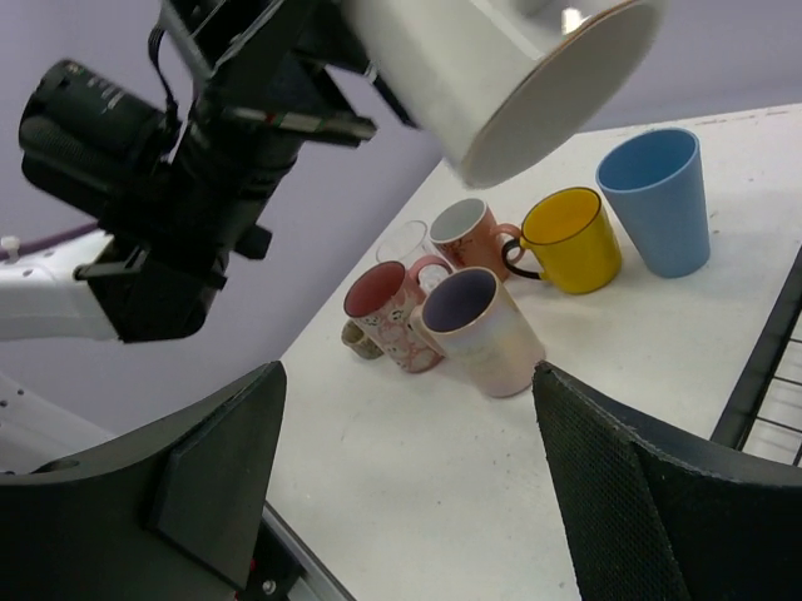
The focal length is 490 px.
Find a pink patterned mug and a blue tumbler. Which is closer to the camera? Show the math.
Pink patterned mug: at (392, 313), depth: about 54.7 cm
Blue tumbler: at (652, 200), depth: about 42.2 cm
Compare the depths: 42.2 < 54.7
Answer: blue tumbler
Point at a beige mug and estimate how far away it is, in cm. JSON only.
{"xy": [483, 332], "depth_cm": 44.9}
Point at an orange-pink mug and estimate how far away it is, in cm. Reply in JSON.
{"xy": [468, 229], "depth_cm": 57.0}
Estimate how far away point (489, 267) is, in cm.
60.8
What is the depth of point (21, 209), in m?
0.62
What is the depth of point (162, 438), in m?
0.09
